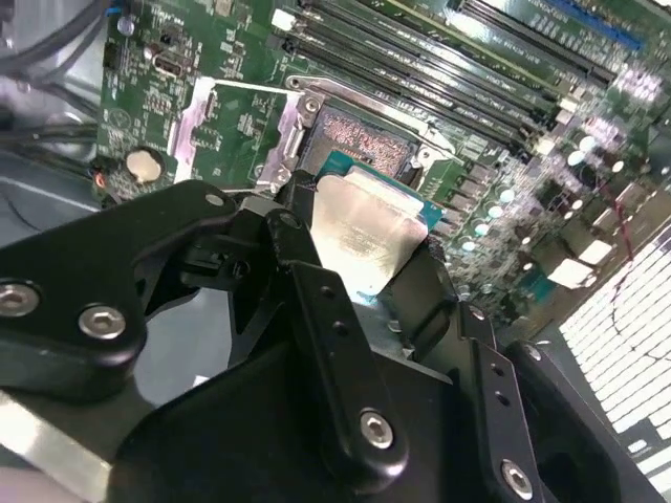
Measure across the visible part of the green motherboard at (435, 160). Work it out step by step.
True size ≈ 31.7 cm
Endpoints: (106, 160), (649, 160)
Apparent size = 649 − 106 = 543 px
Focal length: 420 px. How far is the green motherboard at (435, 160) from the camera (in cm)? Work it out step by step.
Distance from the camera = focal length × true size ÷ apparent size = 420 × 31.7 ÷ 543 = 24.5 cm
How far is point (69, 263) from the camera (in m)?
0.066
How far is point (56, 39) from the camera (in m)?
0.167
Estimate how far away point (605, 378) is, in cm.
22.6
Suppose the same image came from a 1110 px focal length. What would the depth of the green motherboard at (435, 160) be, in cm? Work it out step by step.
Distance from the camera = focal length × true size ÷ apparent size = 1110 × 31.7 ÷ 543 = 64.8 cm
